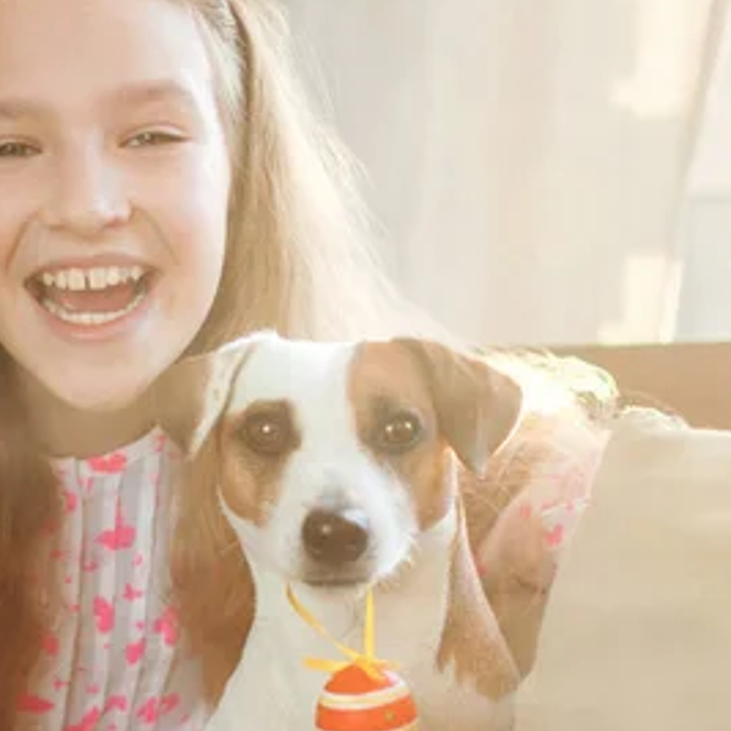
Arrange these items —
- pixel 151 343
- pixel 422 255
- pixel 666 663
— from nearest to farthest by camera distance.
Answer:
pixel 666 663, pixel 151 343, pixel 422 255

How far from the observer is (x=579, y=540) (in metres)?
0.95

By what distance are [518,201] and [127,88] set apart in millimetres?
475

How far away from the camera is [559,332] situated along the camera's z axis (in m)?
1.49

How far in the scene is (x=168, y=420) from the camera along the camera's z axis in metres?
1.04

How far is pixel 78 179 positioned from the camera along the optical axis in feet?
3.61

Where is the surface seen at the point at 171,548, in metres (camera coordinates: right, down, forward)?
(-0.12, 0.11, 1.11)

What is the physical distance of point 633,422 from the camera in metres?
0.98

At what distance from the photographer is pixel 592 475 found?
3.56 feet

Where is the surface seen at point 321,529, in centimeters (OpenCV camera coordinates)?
(-2, 9, 96)

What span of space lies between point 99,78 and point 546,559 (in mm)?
400

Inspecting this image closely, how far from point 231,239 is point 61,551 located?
0.23 m

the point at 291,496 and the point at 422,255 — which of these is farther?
the point at 422,255

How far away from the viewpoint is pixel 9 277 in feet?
3.68

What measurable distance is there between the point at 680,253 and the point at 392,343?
588 millimetres

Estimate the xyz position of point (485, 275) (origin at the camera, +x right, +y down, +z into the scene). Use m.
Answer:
(0.10, -0.07, 1.50)

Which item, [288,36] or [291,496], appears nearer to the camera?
[291,496]

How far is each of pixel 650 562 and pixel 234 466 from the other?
0.24m

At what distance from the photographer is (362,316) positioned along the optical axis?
1.22 m

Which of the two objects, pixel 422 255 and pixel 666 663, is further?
pixel 422 255

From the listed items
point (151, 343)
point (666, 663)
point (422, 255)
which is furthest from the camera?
point (422, 255)

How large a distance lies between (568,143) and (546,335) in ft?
0.53

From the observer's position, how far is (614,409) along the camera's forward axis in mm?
1214
